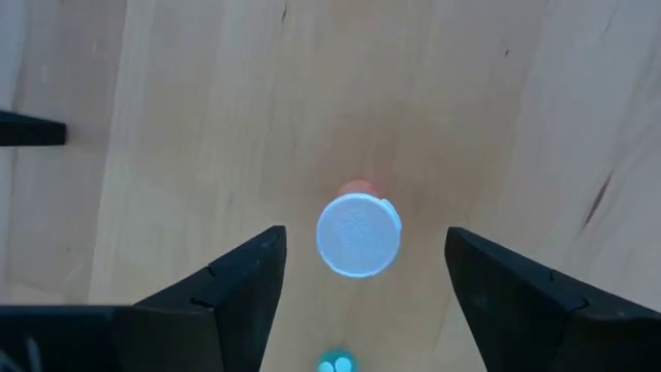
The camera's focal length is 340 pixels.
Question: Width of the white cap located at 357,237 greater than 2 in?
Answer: no

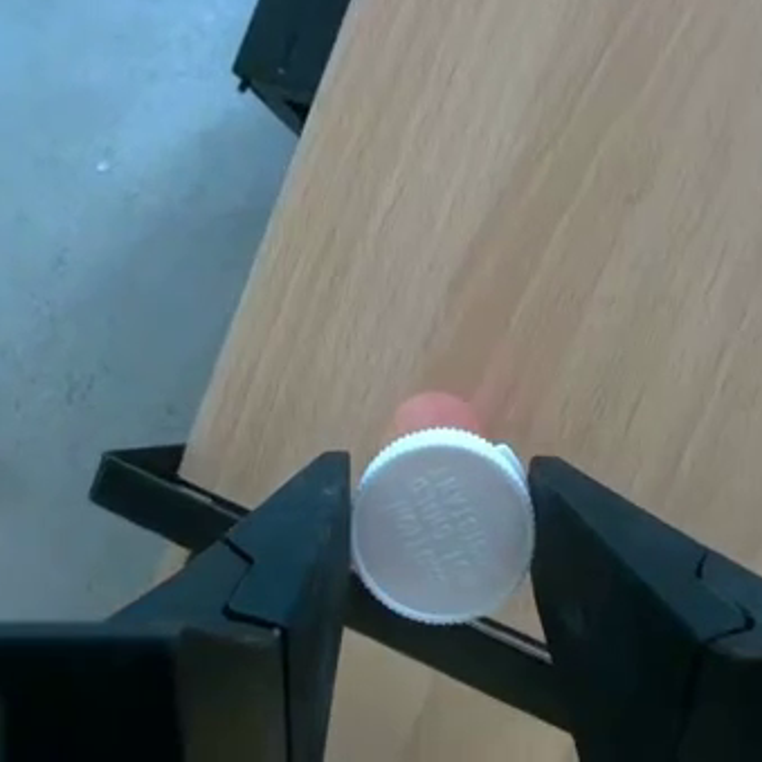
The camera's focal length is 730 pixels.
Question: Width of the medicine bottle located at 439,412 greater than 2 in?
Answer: no

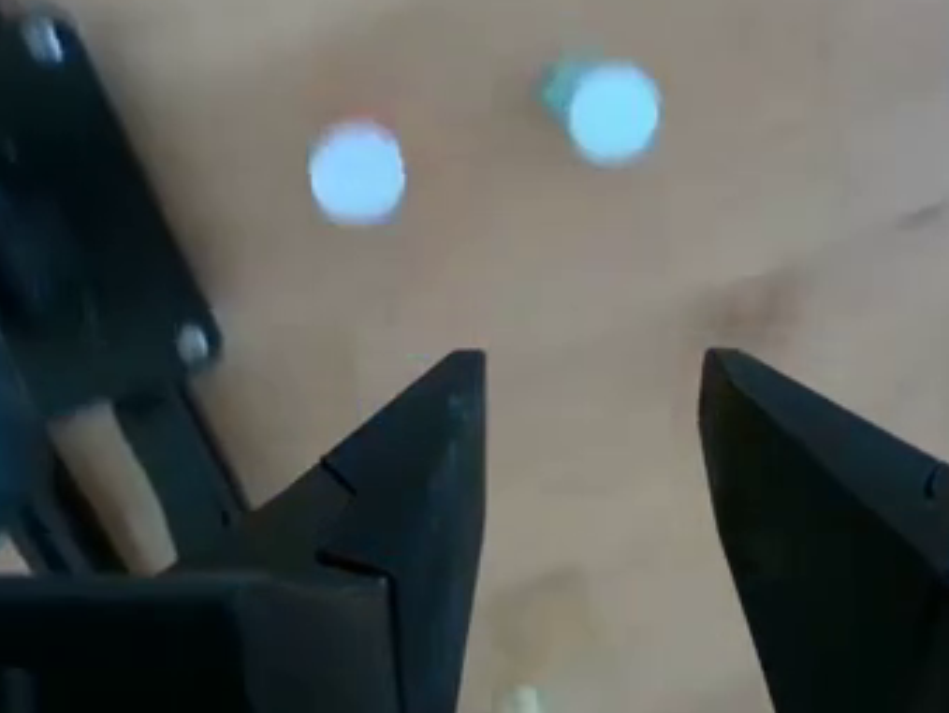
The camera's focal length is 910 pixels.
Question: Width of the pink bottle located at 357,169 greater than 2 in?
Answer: no

